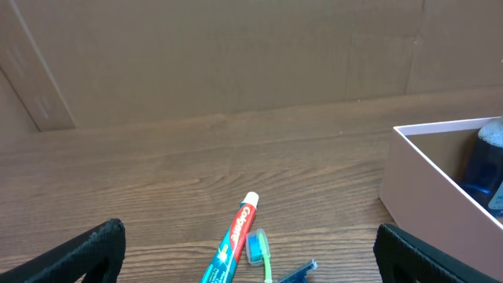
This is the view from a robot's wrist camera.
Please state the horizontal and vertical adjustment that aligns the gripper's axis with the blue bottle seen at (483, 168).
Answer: Go 244 mm right and 69 mm down.
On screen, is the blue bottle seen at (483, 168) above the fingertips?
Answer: Yes.
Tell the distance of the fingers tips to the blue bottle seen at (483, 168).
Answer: 298 mm away.
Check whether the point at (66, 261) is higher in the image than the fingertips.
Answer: No.
